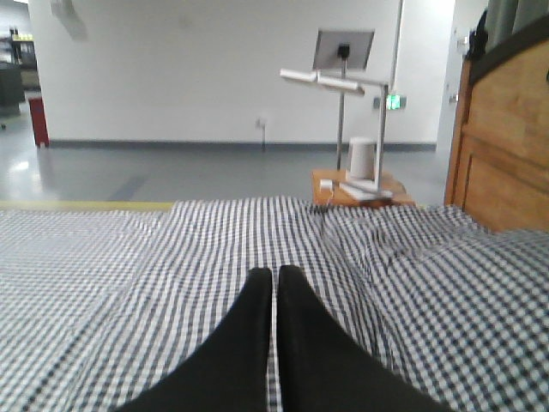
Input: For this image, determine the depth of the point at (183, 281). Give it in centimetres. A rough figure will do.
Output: 95
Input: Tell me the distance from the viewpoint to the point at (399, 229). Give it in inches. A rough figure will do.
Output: 52
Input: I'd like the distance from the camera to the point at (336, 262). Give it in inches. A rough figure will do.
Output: 40
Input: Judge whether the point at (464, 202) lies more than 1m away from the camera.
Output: yes
